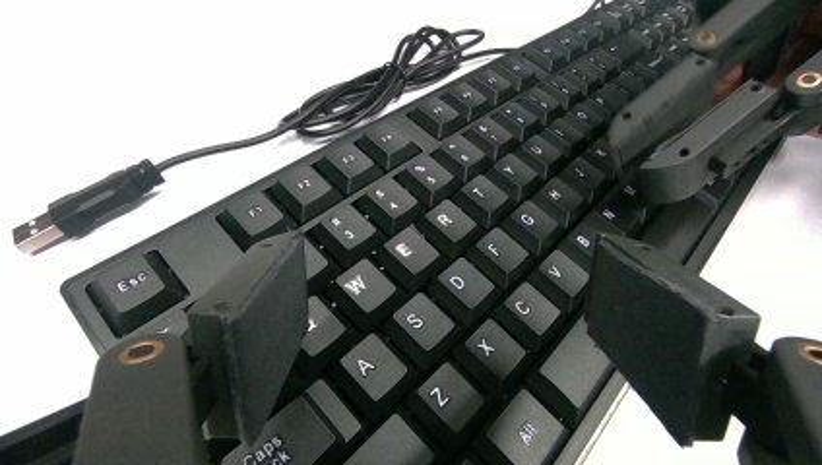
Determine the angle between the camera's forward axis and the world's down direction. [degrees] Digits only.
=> 37
